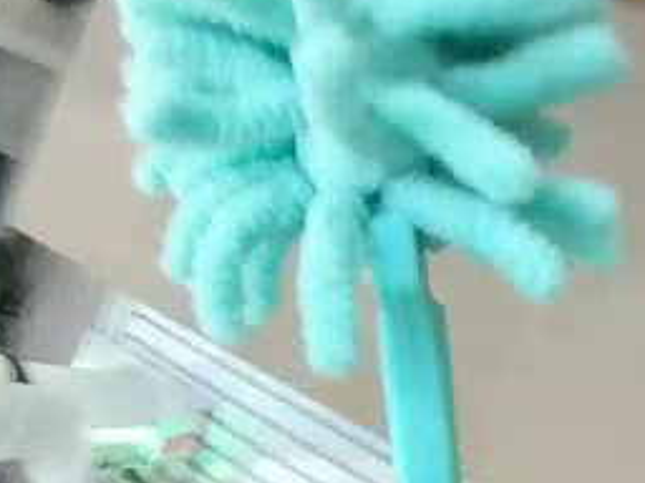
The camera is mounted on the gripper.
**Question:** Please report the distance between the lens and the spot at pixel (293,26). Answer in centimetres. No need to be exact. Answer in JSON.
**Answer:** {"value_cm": 12}

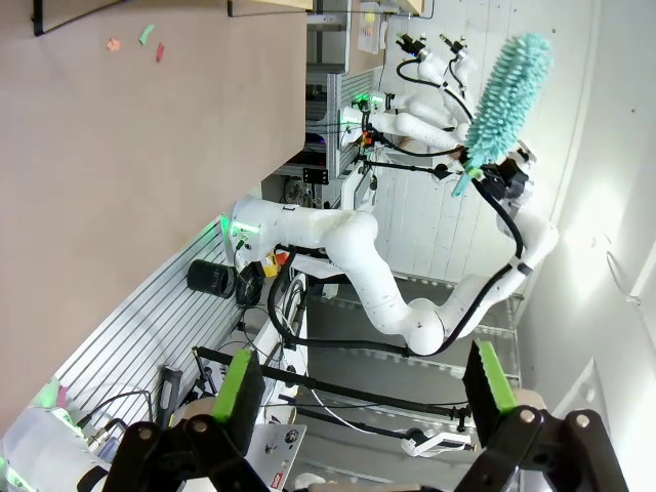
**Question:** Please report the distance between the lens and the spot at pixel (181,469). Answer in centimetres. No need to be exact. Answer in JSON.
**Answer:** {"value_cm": 9}

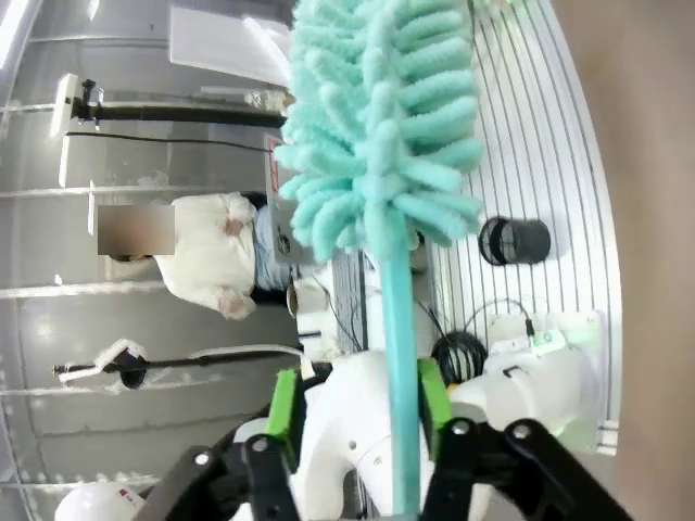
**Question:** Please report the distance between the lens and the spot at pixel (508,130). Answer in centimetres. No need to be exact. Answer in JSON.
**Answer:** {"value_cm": 56}

